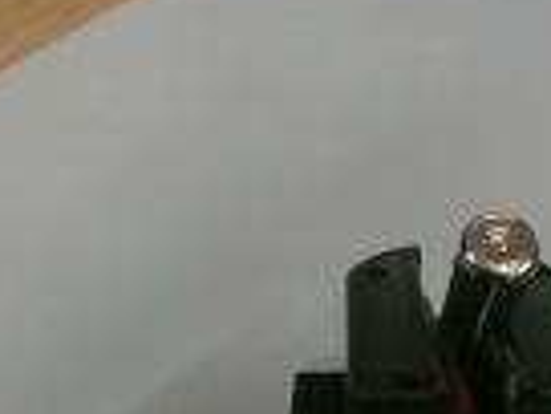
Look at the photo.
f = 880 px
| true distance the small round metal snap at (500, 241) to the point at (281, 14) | 14.6 cm |
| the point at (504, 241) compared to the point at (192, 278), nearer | the point at (504, 241) |
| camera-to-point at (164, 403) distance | 17.1 cm |
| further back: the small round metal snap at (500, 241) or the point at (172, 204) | the point at (172, 204) |
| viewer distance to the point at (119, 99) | 21.2 cm |
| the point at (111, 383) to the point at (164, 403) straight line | 1.1 cm |
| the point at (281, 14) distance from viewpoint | 22.3 cm |
